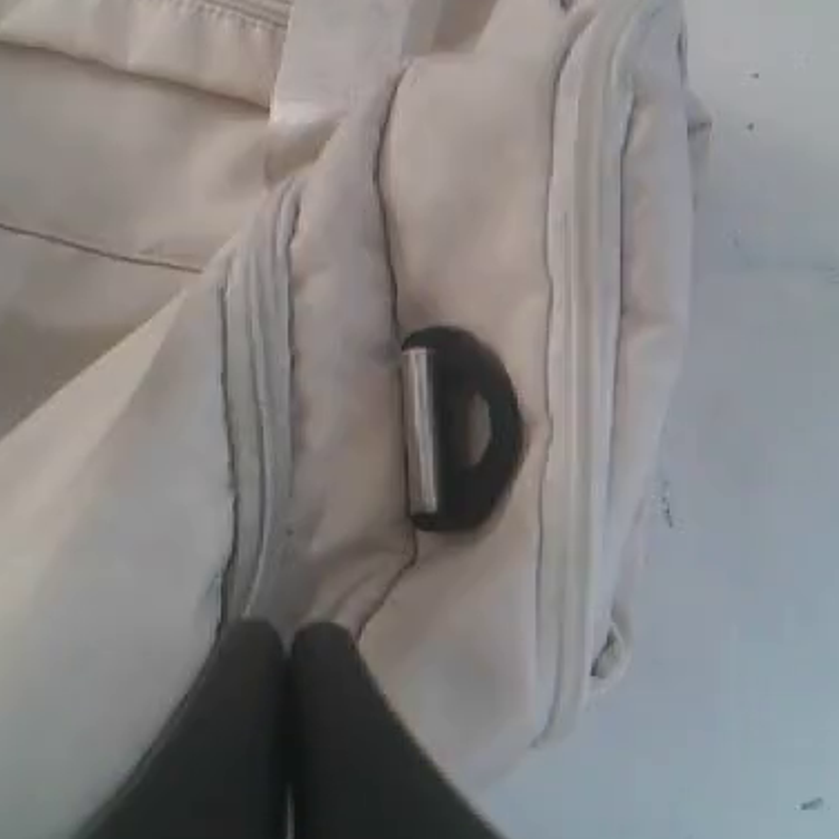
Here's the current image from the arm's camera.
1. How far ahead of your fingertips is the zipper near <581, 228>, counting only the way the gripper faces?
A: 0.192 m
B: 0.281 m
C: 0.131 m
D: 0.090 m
C
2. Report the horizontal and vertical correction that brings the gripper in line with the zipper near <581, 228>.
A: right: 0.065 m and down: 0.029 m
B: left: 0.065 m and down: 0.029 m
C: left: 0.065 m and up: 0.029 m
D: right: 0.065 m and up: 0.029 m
D
